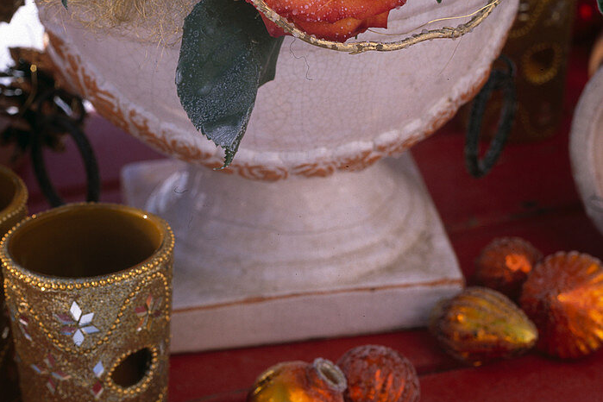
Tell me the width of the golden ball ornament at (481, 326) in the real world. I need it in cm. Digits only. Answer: 3.1
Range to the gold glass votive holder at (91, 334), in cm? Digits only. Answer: 50.2
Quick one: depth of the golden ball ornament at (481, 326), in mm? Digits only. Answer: 566
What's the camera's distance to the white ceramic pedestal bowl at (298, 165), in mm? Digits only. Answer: 556
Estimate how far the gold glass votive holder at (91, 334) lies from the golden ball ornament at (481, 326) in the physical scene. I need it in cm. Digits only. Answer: 16.4
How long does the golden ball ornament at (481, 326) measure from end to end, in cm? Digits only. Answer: 4.4
